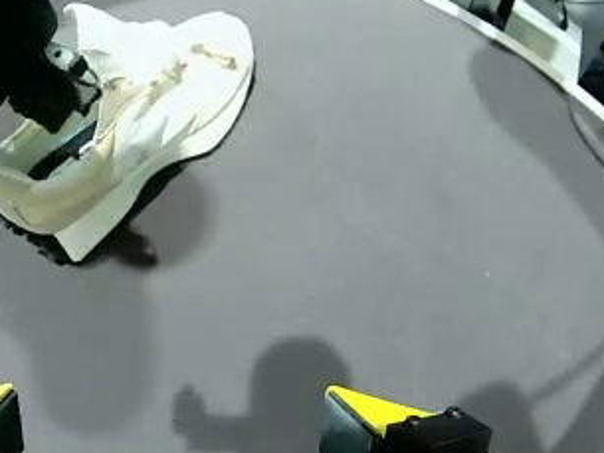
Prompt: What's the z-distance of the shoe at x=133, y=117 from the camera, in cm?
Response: 28.4cm

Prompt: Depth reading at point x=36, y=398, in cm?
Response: 26.6cm

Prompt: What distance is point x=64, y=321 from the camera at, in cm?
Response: 29.6cm

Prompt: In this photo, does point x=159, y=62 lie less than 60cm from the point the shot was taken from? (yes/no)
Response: yes

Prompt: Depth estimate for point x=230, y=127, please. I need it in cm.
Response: 38.4cm

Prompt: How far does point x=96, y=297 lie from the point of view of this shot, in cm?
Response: 30.7cm

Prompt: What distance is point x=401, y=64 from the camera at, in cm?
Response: 43.5cm

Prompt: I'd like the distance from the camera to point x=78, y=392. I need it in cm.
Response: 27.3cm

